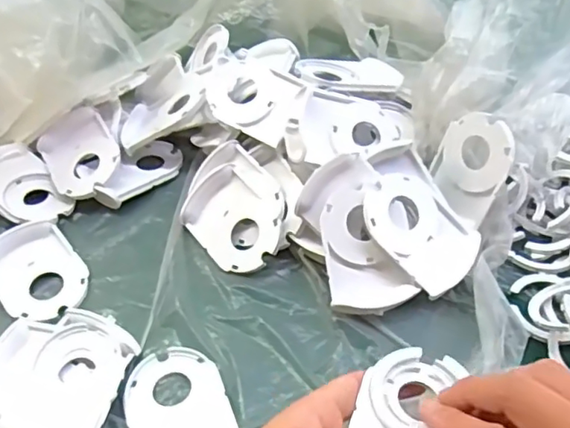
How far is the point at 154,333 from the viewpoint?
0.368 m

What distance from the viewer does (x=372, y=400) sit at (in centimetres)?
28.4

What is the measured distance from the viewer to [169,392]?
0.339 metres

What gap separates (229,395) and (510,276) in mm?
206

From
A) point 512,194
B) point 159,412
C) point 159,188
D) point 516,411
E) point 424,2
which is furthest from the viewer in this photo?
point 424,2

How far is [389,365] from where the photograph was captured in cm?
29.7

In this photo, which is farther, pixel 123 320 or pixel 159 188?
pixel 159 188

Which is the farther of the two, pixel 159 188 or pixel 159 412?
pixel 159 188

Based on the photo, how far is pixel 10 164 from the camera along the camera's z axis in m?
0.451

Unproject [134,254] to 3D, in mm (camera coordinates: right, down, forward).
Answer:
(-111, 30, 417)

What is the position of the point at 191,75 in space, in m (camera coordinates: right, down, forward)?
(-0.083, -0.122, 0.505)

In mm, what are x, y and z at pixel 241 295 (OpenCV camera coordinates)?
(-29, 55, 388)

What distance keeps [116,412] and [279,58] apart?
11.20 inches

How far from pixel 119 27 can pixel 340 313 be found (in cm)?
29.1

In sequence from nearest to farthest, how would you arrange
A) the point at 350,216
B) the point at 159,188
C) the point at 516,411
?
the point at 516,411
the point at 350,216
the point at 159,188

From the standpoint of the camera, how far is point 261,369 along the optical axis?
0.351m

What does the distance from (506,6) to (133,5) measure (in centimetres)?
41.0

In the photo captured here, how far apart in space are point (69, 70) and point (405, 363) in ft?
1.071

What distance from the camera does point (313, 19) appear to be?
569 mm

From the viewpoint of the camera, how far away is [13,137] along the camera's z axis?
1.531ft

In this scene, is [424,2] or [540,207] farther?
[424,2]

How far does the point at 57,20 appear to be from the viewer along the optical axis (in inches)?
16.55

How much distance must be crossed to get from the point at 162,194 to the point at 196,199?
43 mm
